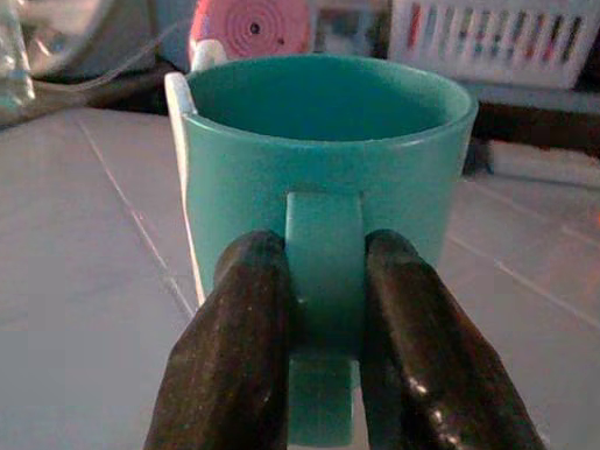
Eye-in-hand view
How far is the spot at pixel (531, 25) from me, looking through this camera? Around 0.497 metres
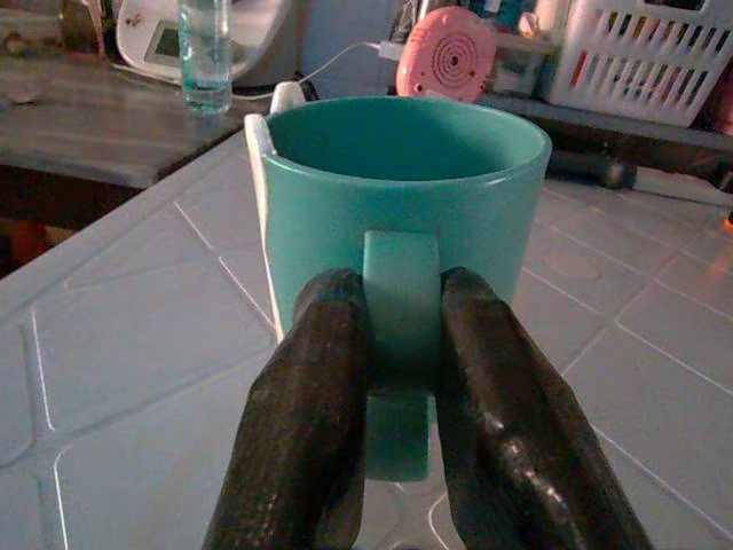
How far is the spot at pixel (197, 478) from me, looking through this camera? Around 0.170 metres
